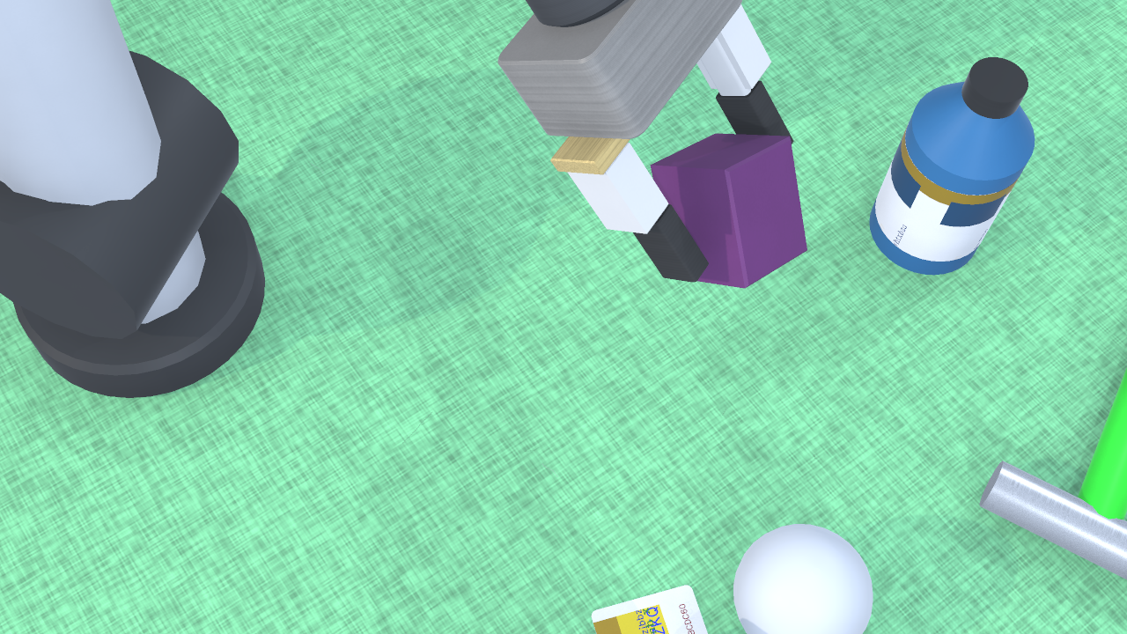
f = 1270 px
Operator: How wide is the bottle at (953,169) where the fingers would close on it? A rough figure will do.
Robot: 6 cm.
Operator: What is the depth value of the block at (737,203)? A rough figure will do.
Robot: 44 cm.
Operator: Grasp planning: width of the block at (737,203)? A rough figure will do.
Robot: 4 cm.
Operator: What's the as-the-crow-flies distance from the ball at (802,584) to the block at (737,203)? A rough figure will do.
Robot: 22 cm.
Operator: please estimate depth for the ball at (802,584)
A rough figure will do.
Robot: 58 cm.
